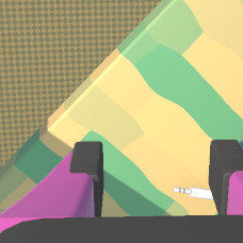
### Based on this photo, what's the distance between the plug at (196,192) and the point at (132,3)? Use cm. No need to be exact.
89

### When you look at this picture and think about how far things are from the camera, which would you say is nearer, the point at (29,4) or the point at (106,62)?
point at (106,62)

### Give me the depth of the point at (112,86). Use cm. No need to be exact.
32

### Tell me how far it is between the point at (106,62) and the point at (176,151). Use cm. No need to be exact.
9

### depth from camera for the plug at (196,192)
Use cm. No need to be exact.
35

